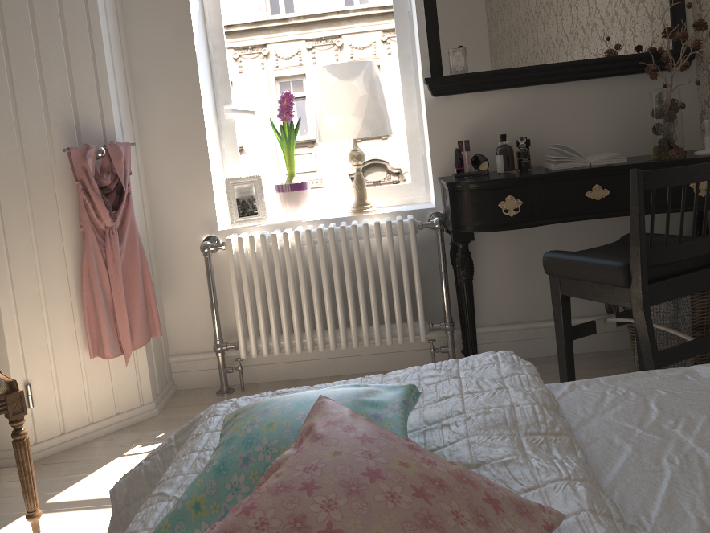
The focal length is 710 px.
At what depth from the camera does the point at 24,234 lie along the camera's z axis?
99.9 inches

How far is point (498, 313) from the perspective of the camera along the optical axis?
123 inches

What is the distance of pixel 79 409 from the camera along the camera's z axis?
8.96ft

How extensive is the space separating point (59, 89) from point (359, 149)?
48.8 inches

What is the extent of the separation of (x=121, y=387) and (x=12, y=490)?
55cm

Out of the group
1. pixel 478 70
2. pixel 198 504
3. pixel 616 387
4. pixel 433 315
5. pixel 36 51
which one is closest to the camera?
pixel 198 504

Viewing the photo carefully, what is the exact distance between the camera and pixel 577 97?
2.94 meters

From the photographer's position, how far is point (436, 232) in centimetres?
296

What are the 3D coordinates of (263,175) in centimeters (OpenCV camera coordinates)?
(-43, -43, 329)

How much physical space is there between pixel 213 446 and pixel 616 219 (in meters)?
2.25

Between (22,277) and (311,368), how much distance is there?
1.25 metres

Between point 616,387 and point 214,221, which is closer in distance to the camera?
point 616,387

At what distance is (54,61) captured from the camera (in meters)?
2.56

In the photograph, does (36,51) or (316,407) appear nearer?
(316,407)

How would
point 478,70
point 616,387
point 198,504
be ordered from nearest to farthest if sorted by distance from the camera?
point 198,504 → point 616,387 → point 478,70

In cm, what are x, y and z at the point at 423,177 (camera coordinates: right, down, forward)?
(32, -41, 326)

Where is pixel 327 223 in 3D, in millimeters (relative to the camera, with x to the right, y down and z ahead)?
(-120, -185, 3068)

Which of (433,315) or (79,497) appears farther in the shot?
(433,315)

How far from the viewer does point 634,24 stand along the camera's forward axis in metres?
2.87

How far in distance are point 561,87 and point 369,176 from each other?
934 millimetres

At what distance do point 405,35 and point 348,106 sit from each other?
1.69 ft

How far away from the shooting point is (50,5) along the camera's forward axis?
2528 mm

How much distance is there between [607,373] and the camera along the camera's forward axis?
9.40ft
